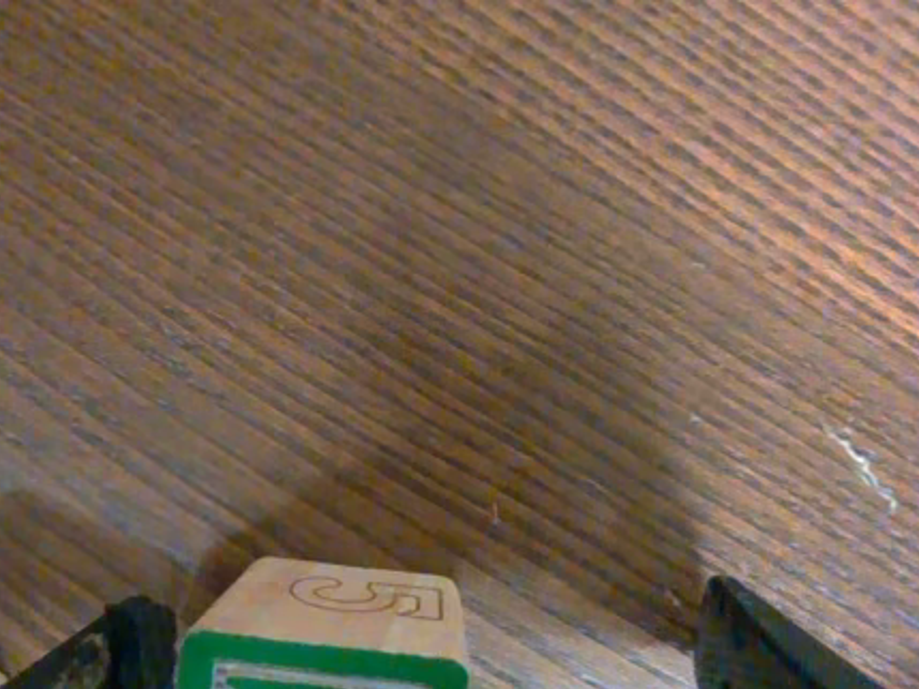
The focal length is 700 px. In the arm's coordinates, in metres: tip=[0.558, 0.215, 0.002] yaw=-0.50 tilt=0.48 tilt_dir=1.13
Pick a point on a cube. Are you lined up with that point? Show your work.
Cube: at (322, 672)
Going straight down, the gripper lands at: (406, 632)
Error right in the image ≈ -0.008 m
Error up in the image ≈ 0.002 m
Image right, in the arm's axes = (cos(yaw), sin(yaw)) = (cos(-0.50), sin(-0.50)) = (0.878, -0.479)
Image up, in the arm's axes = (-sin(yaw), cos(yaw)) = (0.479, 0.878)
Move = error right × image right + error up × image up = -0.008 × (0.878, -0.479) + 0.002 × (0.479, 0.878) = (-0.006, 0.006) m
Target = tip + move = (0.558, 0.215) + (-0.006, 0.006) = (0.552, 0.221) m
Length of the move = √((-0.006)² + 0.006²) = 0.008 m
Lined up (within 0.02 m)? 0.008 < 0.02, so yes
